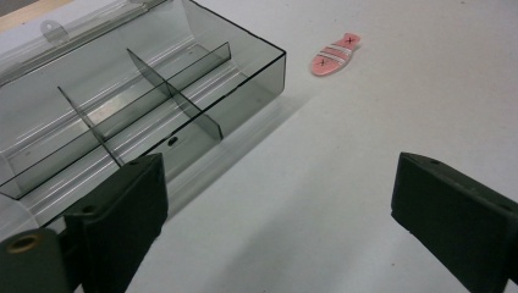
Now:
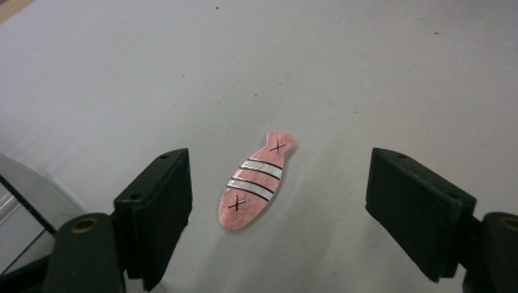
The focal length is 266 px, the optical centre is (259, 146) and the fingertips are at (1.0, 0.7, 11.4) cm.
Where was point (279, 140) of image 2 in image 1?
[351, 37]
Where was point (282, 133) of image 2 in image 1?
[353, 34]
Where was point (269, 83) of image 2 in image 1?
[345, 14]
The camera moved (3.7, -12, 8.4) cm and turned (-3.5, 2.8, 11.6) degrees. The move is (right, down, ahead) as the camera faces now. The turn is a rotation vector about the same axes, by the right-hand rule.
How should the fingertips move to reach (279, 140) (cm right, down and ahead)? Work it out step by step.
Match in image 1: (351, 37)
Lens distortion: small
With the camera's turn undone = (351, 37) rotated by (3.5, -2.8, -11.6) degrees = (314, 4)
Shift in y = 4 - 140 = -136 px
Pixels from centre = 4 - 146 = -142 px
Depth = (focal length * move down - pixels from centre * move ahead) / shift = (266 * (-12) - (-142) * 8.4) / (-136) = (-3192 - (-1192.8)) / (-136) = -1999.2 / (-136) = 14.7 cm
Right of the camera = (x - centre x) * depth / focal length = (279 - 259) * 14.7 / 266 = 1.1 cm
Down from the camera = (y - centre y) * depth / focal length = (140 - 146) * 14.7 / 266 = -0.3 cm
Offset = (right, down, depth) - fingertips = (1.1, -0.3, 14.7) - (1.0, 0.7, 11.4) = (0.1, -1.0, 3.3) cm
Is that point where the fingertips would close? no
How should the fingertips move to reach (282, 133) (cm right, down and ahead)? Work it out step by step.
Match in image 1: (353, 34)
Lens distortion: small
With the camera's turn undone = (353, 34) rotated by (3.5, -2.8, -11.6) degrees = (315, 0)
Shift in y = 0 - 133 = -133 px
Pixels from centre = 0 - 146 = -146 px
Depth = (focal length * move down - pixels from centre * move ahead) / shift = (266 * (-12) - (-146) * 8.4) / (-133) = (-3192 - (-1226.4)) / (-133) = -1965.6 / (-133) = 14.8 cm
Right of the camera = (x - centre x) * depth / focal length = (282 - 259) * 14.8 / 266 = 1.3 cm
Down from the camera = (y - centre y) * depth / focal length = (133 - 146) * 14.8 / 266 = -0.7 cm
Offset = (right, down, depth) - fingertips = (1.3, -0.7, 14.8) - (1.0, 0.7, 11.4) = (0.3, -1.4, 3.4) cm
Is that point where the fingertips would close? no
